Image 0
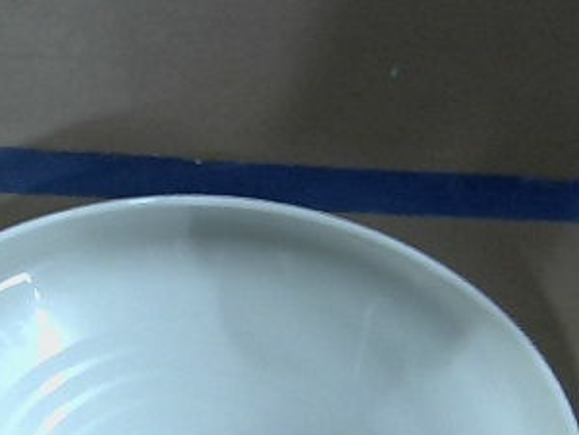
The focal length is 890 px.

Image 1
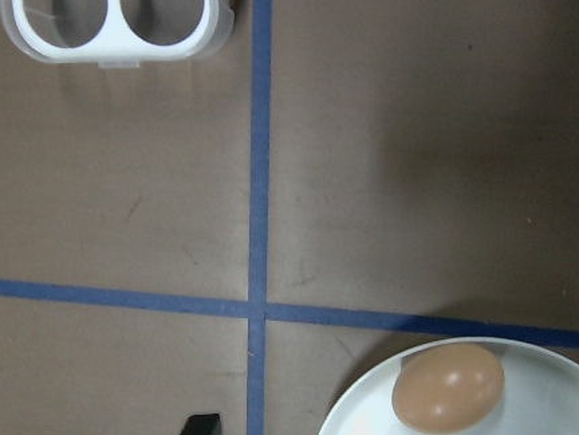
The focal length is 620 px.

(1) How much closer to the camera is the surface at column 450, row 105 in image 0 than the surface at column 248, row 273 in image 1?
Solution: 15.1 centimeters.
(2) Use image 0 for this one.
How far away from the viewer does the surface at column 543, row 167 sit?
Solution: ~19.2 centimeters.
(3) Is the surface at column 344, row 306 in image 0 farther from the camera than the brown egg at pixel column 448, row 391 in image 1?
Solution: Nope.
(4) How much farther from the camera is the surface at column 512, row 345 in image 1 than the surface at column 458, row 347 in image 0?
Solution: 11.0 centimeters.
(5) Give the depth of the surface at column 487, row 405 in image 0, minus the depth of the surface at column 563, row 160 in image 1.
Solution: -9.1 centimeters.
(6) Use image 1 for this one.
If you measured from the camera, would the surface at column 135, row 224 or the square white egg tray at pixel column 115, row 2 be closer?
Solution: The square white egg tray at pixel column 115, row 2.
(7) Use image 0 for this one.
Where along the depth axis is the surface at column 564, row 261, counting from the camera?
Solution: ~20.1 centimeters.
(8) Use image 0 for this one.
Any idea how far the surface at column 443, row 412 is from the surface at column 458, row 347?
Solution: ~1.9 centimeters.
